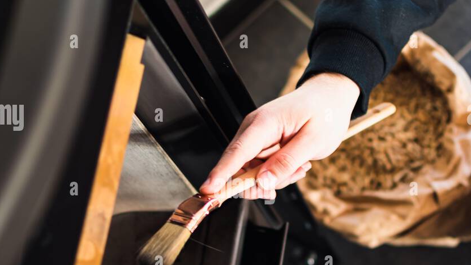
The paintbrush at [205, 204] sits 626 mm from the camera.
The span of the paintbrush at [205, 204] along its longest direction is 246 mm.
